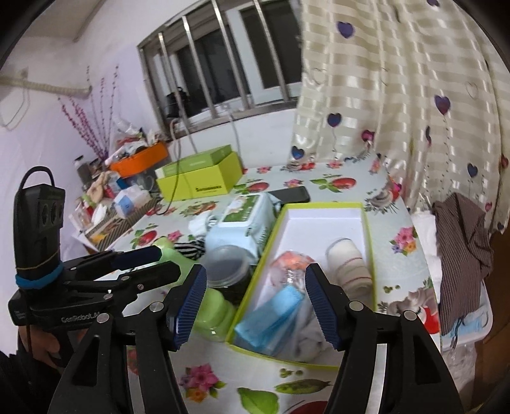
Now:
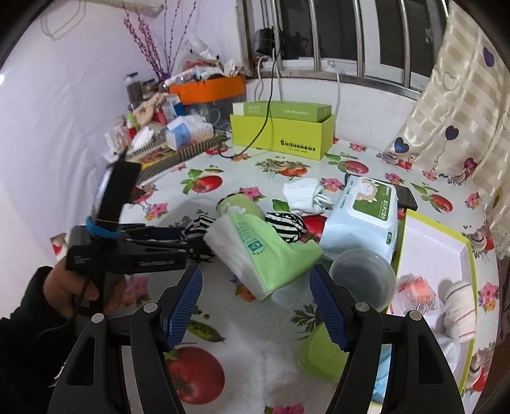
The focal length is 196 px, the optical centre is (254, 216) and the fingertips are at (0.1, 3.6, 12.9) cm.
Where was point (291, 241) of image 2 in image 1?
[196, 258]
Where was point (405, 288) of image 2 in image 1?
[274, 263]
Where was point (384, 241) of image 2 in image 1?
[244, 235]
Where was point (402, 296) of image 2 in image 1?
[273, 270]
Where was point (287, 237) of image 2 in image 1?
[191, 256]
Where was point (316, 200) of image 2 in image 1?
[210, 225]
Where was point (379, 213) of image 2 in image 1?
[241, 217]
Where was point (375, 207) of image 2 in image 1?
[240, 214]
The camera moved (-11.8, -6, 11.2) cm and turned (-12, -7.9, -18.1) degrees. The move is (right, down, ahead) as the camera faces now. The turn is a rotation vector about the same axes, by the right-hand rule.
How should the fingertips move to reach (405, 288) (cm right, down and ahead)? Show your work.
Match in image 1: (274, 263)
Lens distortion: too large to triangulate
Depth ≈ 16.2 cm
Right of the camera ≈ 17.0 cm
Down from the camera ≈ 8.2 cm
Offset = (right, down, depth) − fingertips = (17.0, 8.2, 16.2) − (0.1, 3.6, 12.9) = (16.9, 4.6, 3.3) cm
Is that point where the fingertips would close? no
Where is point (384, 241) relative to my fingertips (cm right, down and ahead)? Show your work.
Match in image 1: (244, 235)
Lens distortion: too large to triangulate
Depth ≈ 18.2 cm
Right of the camera ≈ 14.4 cm
Down from the camera ≈ 2.7 cm
Offset = (right, down, depth) − fingertips = (14.4, 2.7, 18.2) − (0.1, 3.6, 12.9) = (14.3, -0.9, 5.3) cm
Is that point where the fingertips would close? no
